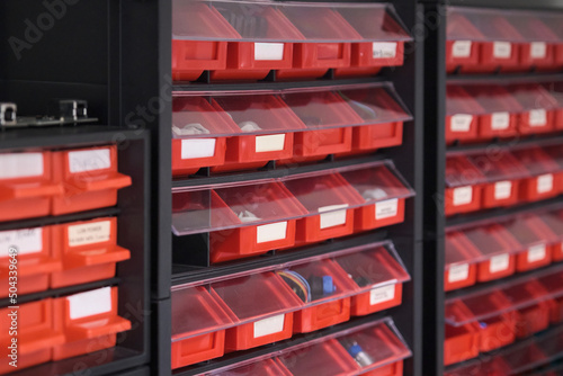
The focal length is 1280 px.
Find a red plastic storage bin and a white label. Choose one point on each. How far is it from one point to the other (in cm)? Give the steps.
Red plastic storage bin: at (250, 212), depth ≈ 164.1 cm
White label: at (90, 303), depth ≈ 147.0 cm
Difference across the image ≈ 20.6 cm
Depth difference = 164.1 - 147.0 = 17.1 cm
Distance = √(difference across the image² + depth difference²) = √(20.6² + 17.1²) = 26.8 cm
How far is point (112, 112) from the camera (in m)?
1.534
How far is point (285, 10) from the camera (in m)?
1.705
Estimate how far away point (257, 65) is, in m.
1.630
